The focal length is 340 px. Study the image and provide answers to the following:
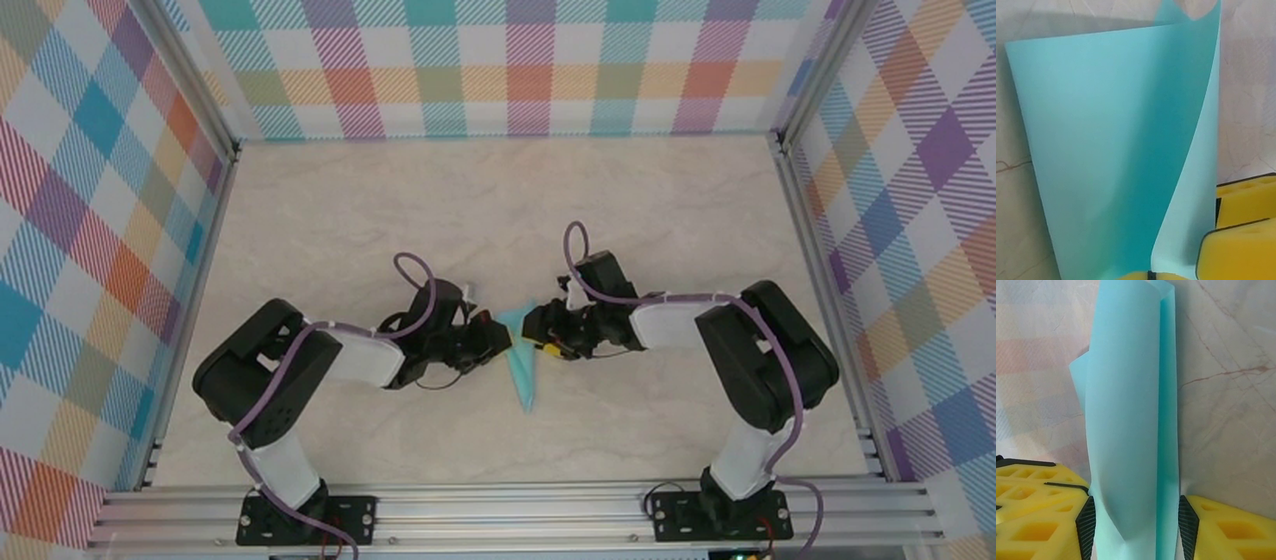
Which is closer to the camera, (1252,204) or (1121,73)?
(1121,73)

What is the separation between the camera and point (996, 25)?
74 mm

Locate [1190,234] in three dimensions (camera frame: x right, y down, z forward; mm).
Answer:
(16, 28, 100)

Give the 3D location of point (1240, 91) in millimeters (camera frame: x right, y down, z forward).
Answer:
(55, -25, 178)

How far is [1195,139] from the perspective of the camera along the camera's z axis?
102 mm

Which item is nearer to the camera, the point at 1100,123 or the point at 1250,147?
the point at 1100,123

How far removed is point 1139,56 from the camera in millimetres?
102

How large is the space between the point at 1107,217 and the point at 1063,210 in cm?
1.4

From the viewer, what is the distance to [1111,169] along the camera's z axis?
0.309 feet

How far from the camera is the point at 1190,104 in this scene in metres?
0.106

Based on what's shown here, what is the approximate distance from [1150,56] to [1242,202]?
0.071 m

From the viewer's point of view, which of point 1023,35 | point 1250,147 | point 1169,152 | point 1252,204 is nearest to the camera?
point 1023,35

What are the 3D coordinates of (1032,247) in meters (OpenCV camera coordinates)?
(-0.027, 0.028, 0.087)

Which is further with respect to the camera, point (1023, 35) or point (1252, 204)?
point (1252, 204)

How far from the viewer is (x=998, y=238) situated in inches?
3.11

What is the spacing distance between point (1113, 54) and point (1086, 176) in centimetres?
3.4

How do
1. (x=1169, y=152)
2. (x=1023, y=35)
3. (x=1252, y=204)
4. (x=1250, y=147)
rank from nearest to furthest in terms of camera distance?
(x=1023, y=35) → (x=1169, y=152) → (x=1252, y=204) → (x=1250, y=147)

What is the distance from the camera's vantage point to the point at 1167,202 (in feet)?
0.344

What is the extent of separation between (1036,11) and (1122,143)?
0.129 ft

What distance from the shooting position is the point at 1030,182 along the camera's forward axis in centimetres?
8.4

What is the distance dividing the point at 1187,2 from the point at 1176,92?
0.144 feet

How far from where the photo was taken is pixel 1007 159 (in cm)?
7.9
